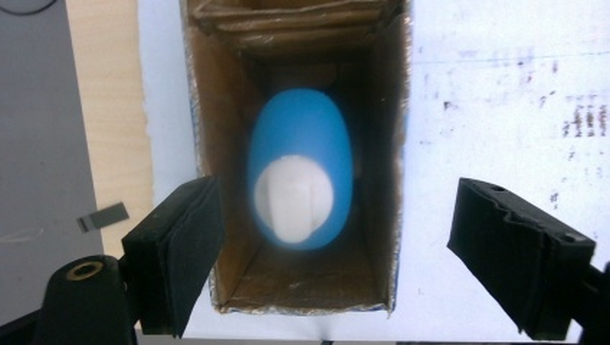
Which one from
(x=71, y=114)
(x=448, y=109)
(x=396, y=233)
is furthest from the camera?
(x=71, y=114)

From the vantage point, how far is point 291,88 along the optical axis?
305mm

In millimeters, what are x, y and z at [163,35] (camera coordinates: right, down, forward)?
(-139, -136, 306)

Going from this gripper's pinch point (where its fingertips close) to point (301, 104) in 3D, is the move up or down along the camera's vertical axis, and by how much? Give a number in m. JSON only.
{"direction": "up", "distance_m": 0.040}

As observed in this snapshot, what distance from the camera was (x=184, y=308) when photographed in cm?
7.4

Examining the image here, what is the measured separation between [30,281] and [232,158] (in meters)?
1.199

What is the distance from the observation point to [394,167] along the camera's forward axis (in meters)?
0.151

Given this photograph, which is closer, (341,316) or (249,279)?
(249,279)

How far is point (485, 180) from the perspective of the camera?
31.0 centimetres

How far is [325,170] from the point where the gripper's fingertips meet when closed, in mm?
18

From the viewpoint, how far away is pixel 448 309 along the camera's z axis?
0.334 meters

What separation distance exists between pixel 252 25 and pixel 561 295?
17.0 cm

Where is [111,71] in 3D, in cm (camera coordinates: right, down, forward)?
(-20.0, -10.5, 32.2)

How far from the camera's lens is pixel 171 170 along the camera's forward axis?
328mm

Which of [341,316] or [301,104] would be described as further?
[341,316]

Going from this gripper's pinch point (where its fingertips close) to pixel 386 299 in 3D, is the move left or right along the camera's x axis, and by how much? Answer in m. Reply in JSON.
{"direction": "right", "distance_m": 0.032}

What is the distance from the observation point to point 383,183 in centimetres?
17.9

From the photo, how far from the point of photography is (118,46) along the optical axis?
12.45 inches

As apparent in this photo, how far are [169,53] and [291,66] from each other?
12.4cm

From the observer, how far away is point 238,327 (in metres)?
0.353

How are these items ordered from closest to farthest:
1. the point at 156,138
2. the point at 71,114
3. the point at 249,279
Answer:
the point at 249,279
the point at 156,138
the point at 71,114

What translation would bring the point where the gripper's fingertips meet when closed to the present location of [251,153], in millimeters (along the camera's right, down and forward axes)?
(-37, -16, 44)

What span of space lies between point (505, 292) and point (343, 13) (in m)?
0.139

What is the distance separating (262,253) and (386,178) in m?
0.118

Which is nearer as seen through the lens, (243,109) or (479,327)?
(243,109)

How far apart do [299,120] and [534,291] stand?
0.357 feet

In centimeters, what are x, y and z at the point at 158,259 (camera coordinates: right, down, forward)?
(-3.0, 1.8, 6.4)
